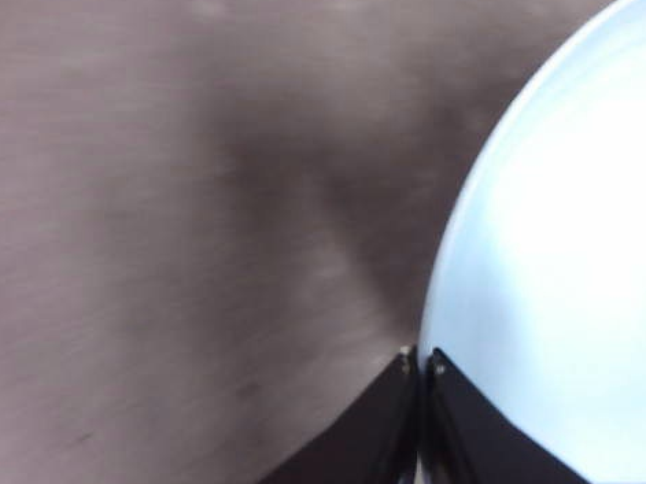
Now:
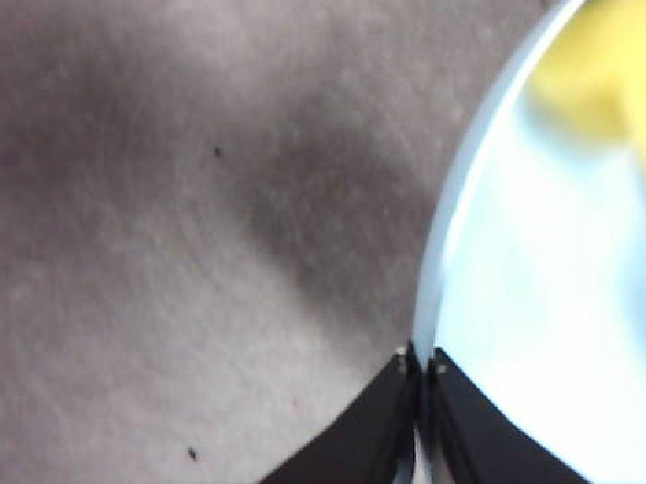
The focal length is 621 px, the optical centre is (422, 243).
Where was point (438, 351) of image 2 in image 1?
on the gripper
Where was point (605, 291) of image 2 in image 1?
out of view
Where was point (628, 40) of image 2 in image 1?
out of view
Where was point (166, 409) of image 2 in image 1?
out of view
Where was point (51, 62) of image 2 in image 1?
[409, 184]
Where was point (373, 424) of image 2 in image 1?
on the gripper
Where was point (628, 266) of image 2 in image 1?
out of view
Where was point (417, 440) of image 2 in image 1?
on the gripper
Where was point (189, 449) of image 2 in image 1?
out of view
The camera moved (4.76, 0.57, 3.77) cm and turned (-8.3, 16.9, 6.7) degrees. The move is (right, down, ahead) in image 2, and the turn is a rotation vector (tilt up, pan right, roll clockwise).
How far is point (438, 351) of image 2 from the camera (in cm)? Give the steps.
In image 1: it moves with the camera, so can't triangulate
Estimated depth ≈ 13.0 cm
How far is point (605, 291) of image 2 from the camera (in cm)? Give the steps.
In image 1: out of view, so can't triangulate
Estimated depth ≈ 17.1 cm
